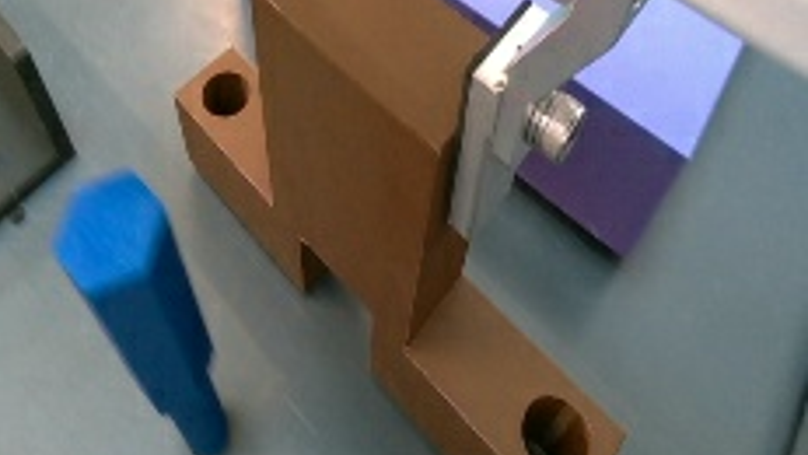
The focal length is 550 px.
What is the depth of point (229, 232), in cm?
22.7
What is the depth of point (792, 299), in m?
0.21
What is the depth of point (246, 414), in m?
0.19
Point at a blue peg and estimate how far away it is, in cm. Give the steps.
Pixel: (117, 243)
Opposite edges: (116, 343), (192, 294)
Apparent size = √((192 − 116)² + (343 − 294)²) = 90 px
Actual size ≈ 1.9 cm
Distance = focal length × actual size / apparent size = 550 × 1.9 / 90 = 11.6 cm
